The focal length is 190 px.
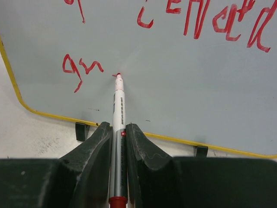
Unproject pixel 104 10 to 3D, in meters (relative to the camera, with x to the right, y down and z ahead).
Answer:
(-0.029, -0.078, 0.154)

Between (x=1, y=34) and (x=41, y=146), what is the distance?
14.6 centimetres

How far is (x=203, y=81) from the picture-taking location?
187mm

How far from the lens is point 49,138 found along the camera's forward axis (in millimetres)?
252

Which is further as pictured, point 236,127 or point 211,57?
point 236,127

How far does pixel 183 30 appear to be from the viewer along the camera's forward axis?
0.159 metres

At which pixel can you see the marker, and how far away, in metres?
(118, 102), 0.160 metres

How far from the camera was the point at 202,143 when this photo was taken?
0.809 ft

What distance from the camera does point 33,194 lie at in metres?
0.027

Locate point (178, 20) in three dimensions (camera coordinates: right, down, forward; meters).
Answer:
(0.032, -0.067, 0.154)

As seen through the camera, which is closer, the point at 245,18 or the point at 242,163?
the point at 242,163

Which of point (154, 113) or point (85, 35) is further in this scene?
point (154, 113)

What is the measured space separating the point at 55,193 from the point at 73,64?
17.7cm

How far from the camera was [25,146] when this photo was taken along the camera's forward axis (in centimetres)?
24.3

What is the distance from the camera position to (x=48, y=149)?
0.244 m

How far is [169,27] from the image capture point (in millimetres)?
158

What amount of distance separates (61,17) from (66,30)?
0.012 metres

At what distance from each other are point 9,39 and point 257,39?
0.230 meters
